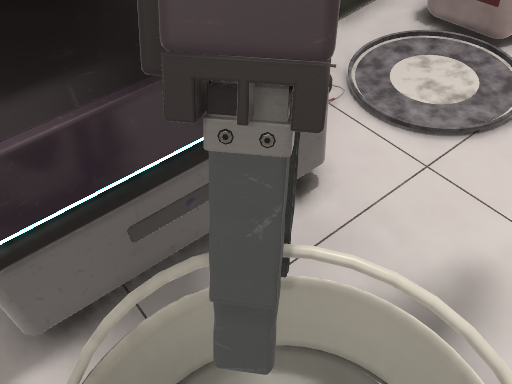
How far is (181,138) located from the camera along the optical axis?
439 mm

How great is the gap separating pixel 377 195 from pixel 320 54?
0.51 m

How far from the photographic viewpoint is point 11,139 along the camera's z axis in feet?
1.15

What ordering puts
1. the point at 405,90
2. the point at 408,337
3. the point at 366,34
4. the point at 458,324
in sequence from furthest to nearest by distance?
the point at 366,34
the point at 405,90
the point at 408,337
the point at 458,324

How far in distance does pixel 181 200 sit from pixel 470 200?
358mm

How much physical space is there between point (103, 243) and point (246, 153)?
0.34 metres

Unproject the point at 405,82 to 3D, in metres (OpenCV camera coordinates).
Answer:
(0.236, -0.173, 0.767)

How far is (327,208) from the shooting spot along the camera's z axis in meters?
0.60

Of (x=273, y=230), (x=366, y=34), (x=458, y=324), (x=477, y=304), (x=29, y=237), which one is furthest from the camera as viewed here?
(x=366, y=34)

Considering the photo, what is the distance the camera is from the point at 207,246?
22.66 inches

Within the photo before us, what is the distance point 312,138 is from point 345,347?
27.2cm

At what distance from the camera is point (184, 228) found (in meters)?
0.51

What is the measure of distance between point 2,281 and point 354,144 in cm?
46.7

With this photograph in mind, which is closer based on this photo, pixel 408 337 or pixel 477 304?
pixel 408 337

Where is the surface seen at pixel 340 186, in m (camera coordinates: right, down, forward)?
(0.109, -0.007, 0.628)

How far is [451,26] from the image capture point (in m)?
0.88

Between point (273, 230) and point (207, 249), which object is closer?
point (273, 230)

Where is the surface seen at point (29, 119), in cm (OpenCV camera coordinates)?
(-17.0, -5.4, 36.5)

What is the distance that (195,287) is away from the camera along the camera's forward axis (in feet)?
1.76

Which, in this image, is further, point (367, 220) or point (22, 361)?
point (367, 220)

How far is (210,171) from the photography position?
15.7 cm

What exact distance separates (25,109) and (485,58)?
71.6 centimetres

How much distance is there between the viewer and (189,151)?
1.495ft
